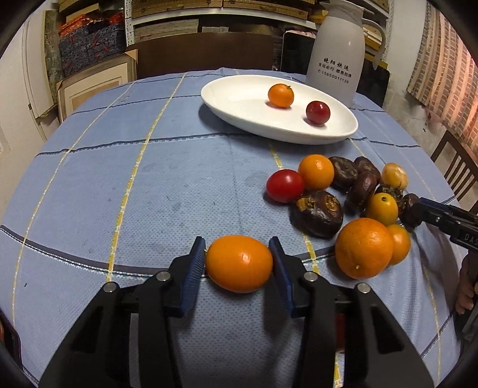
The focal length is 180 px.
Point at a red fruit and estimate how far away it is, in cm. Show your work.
Pixel: (284, 186)
Edge pixels: (268, 194), (302, 177)
Span in the image = √((302 − 268)² + (194 − 177)²) = 38 px
Physical span ≈ 3.3 cm
Distance = focal length × physical span / span in the image = 180 × 3.3 / 38 = 15.6 cm
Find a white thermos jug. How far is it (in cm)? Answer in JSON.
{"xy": [336, 64], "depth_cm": 29.0}
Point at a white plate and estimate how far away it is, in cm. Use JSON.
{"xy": [238, 100], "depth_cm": 29.3}
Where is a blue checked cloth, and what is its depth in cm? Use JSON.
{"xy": [201, 174], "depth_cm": 17.9}
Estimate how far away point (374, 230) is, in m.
0.097
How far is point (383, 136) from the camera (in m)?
0.296
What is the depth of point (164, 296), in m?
0.066
